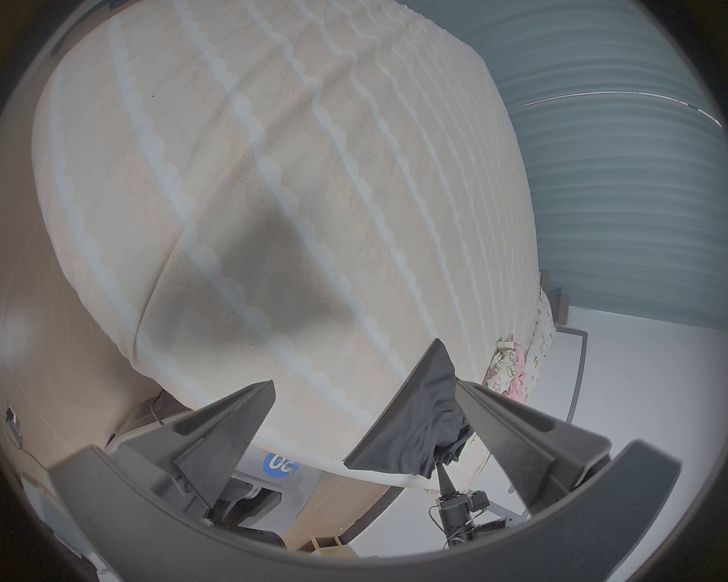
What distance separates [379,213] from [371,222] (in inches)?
0.61

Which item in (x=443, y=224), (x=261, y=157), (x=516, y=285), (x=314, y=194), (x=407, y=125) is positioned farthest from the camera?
(x=516, y=285)

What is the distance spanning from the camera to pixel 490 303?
0.430 m

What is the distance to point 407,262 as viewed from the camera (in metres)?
0.229

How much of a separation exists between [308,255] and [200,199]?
0.092m

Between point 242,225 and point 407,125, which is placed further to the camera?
point 407,125

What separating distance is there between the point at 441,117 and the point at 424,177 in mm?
157

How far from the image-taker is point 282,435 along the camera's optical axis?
156mm

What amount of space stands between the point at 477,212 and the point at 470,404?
383 millimetres

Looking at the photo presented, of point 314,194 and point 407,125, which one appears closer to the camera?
point 314,194

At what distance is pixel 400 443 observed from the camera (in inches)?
9.77

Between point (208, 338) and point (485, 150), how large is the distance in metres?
0.624

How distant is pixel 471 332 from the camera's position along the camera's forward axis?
1.231 ft

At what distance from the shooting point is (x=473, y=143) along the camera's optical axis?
1.080 feet

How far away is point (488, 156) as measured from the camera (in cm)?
38.3

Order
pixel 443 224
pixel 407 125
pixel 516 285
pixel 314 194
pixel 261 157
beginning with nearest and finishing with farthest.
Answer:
1. pixel 261 157
2. pixel 314 194
3. pixel 407 125
4. pixel 443 224
5. pixel 516 285

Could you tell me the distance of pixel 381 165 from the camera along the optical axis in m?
0.191

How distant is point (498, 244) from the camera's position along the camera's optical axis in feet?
1.422

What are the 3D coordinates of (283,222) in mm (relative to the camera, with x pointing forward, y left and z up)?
(141, 61, 53)

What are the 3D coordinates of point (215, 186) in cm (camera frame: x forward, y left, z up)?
(10.7, 10.2, 7.3)

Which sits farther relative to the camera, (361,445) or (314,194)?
(361,445)

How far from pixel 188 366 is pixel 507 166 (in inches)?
34.99

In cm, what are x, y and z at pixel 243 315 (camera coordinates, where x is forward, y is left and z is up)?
(13.1, 8.8, -1.8)
